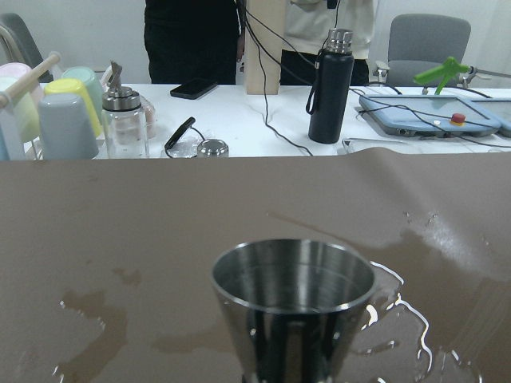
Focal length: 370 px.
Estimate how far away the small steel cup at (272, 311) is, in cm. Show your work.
Real size: about 6.4 cm
Endpoints: (223, 311), (362, 311)
Apparent size = 362 - 223 = 139 px
Distance = focal length * real size / apparent size = 370 * 6.4 / 139 = 17.0 cm
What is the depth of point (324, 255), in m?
0.21
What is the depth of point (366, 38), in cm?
142.4
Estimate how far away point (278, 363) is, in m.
0.16
